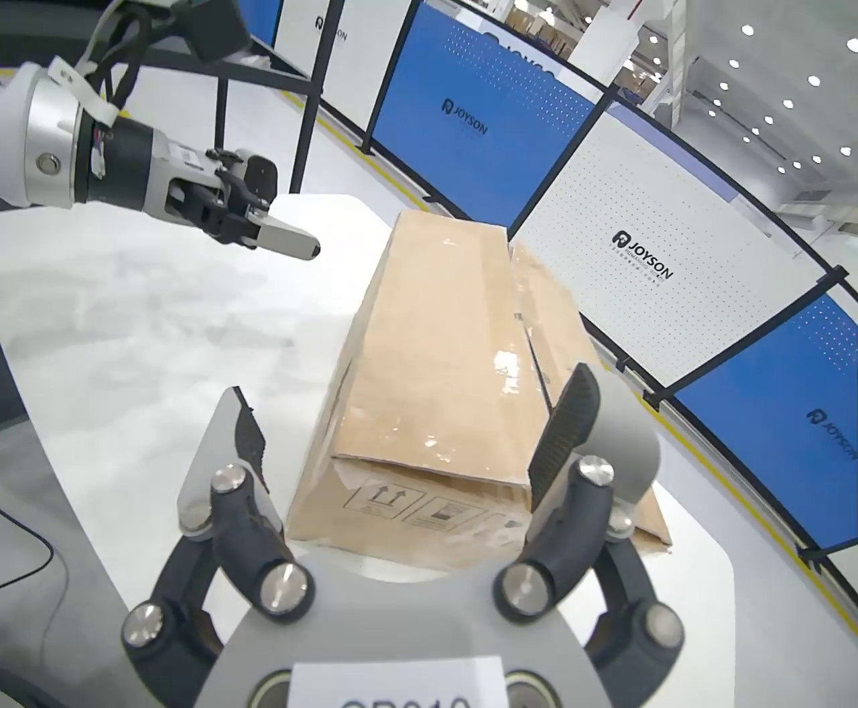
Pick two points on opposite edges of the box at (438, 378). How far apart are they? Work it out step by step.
Actual size ≈ 33.0 cm
Edges: (398, 561), (473, 223)
Size in pixels = √((473 - 398)² + (561 - 223)²) = 346 px
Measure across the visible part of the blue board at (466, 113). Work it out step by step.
Actual size ≈ 98.0 cm
Edges: (422, 177), (510, 51)
Size in pixels = √((510 - 422)² + (177 - 51)²) = 154 px
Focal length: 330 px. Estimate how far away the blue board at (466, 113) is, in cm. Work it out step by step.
Distance = focal length · actual size / size in pixels = 330 · 98.0 / 154 = 210.0 cm
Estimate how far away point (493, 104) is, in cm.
203.4
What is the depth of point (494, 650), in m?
0.05
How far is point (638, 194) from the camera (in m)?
1.81
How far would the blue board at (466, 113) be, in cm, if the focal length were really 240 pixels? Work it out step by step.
Distance = focal length · actual size / size in pixels = 240 · 98.0 / 154 = 152.7 cm
